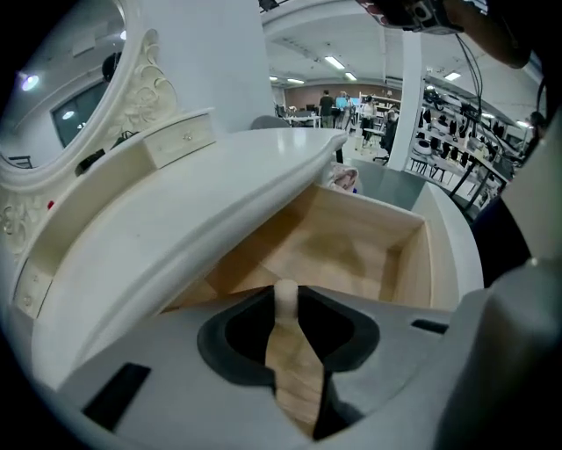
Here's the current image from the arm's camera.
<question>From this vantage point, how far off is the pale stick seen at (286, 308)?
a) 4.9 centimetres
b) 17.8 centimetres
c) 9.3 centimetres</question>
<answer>c</answer>
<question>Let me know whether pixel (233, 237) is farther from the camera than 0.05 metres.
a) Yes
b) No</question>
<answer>a</answer>
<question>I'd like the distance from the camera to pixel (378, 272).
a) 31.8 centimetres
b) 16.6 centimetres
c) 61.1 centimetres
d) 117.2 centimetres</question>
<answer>b</answer>
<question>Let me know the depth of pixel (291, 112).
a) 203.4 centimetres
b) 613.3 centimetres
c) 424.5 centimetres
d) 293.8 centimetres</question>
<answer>c</answer>
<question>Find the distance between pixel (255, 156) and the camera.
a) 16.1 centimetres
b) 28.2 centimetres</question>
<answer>a</answer>
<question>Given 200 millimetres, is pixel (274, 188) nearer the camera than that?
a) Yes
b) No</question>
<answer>a</answer>
